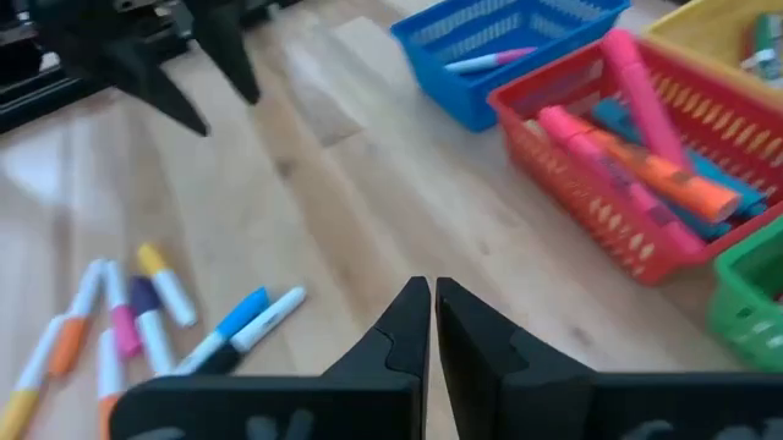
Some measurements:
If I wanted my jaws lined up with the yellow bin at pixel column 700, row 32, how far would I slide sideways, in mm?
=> 220 mm to the right, approximately.
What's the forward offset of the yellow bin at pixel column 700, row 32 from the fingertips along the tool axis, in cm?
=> Approximately 23.1 cm.
